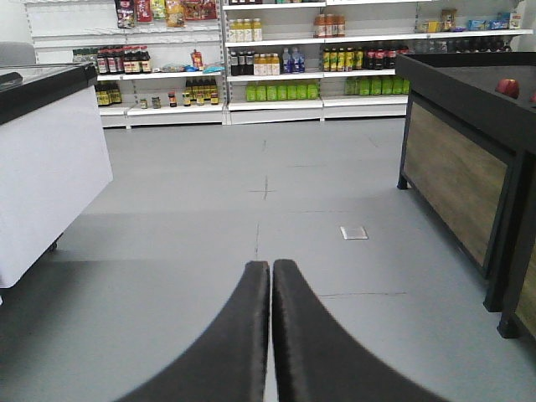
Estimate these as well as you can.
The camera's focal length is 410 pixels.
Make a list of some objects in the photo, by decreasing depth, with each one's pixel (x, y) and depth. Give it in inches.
1. white store shelf: [135, 111], 157.1 in
2. small glass jar: [156, 102], 157.1 in
3. white store shelf: [304, 104], 157.1 in
4. white store shelf: [306, 75], 153.8 in
5. yellow bottle: [256, 23], 146.5 in
6. black wooden produce stand: [469, 147], 63.0 in
7. red apple: [509, 87], 55.6 in

